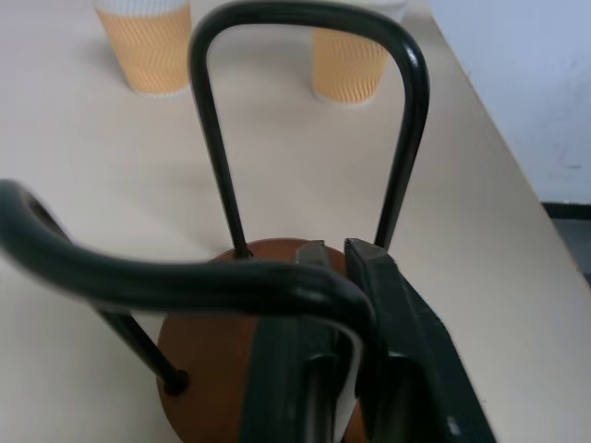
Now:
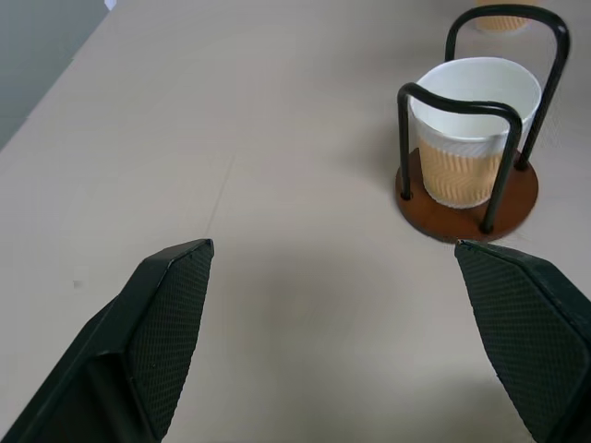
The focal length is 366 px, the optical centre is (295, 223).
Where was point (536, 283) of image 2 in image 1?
on the gripper
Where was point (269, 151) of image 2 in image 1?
out of view
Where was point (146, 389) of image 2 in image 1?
on the gripper
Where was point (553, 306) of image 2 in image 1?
on the gripper
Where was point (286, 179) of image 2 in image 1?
out of view
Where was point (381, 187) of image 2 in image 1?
hidden
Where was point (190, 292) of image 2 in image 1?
on the gripper
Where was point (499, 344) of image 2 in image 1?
on the gripper
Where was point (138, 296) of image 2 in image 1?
on the gripper
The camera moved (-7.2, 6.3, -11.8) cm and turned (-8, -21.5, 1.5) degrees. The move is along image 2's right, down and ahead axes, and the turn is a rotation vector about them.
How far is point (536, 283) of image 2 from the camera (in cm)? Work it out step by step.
In image 1: it moves with the camera, so can't triangulate
Depth ≈ 7.0 cm
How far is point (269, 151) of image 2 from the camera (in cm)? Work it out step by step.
In image 1: out of view, so can't triangulate
Depth ≈ 36.3 cm
